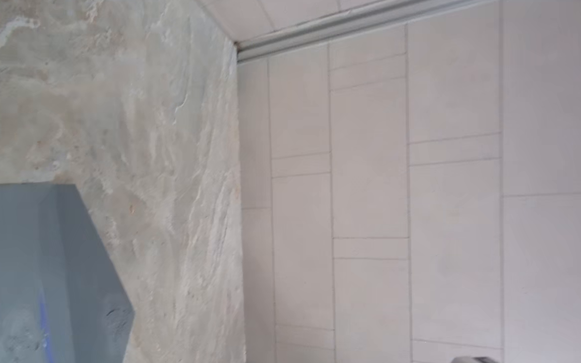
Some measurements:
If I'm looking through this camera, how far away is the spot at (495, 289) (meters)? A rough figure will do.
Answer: Roughly 0.64 meters.
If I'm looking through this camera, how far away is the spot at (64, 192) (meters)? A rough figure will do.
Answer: Roughly 0.25 meters.
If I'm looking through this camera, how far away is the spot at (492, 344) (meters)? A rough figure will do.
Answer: Roughly 0.63 meters.
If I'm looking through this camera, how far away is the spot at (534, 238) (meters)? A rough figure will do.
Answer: Roughly 0.64 meters.
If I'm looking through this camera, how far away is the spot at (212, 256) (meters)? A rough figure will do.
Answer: Roughly 0.53 meters.
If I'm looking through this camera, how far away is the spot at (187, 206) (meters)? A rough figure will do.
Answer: Roughly 0.46 meters.
